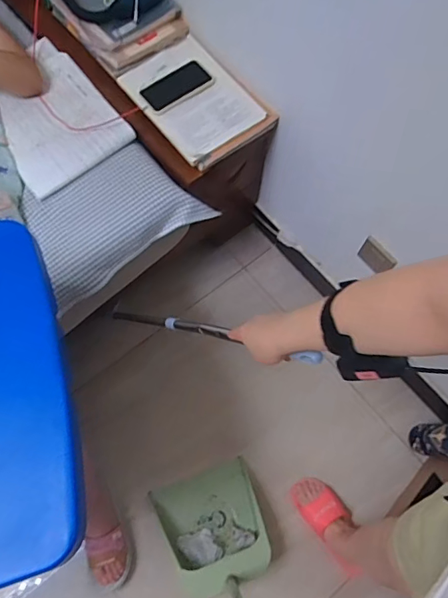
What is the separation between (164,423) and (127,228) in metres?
0.546

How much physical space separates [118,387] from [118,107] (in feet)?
2.323

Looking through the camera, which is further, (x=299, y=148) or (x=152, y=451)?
(x=152, y=451)

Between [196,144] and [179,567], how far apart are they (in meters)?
0.938

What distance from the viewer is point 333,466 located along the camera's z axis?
125.0 cm

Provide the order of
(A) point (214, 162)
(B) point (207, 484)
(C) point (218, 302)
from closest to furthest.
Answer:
(A) point (214, 162), (B) point (207, 484), (C) point (218, 302)

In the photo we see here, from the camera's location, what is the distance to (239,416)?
1282mm

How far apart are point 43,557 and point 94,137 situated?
87.5 centimetres

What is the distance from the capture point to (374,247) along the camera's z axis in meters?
1.041

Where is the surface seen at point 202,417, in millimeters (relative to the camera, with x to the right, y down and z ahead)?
(-63, 335, 1269)

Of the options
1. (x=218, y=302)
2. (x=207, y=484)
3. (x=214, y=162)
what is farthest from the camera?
(x=218, y=302)

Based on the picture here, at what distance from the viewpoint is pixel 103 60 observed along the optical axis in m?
1.132

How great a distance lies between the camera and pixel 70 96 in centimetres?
115.4

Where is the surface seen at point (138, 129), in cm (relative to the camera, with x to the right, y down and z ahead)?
(-20.1, -39.1, 109.1)

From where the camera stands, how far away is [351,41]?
0.782 metres

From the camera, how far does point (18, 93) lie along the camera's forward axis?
1.146 meters

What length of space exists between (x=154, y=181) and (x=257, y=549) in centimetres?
88.1

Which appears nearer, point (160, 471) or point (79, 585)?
point (79, 585)

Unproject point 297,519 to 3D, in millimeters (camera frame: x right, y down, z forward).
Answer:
(192, 581, 1192)

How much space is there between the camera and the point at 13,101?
1.139 m

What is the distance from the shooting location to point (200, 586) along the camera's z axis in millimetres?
1004

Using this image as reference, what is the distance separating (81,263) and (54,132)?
34.1 centimetres

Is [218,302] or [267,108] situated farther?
[218,302]
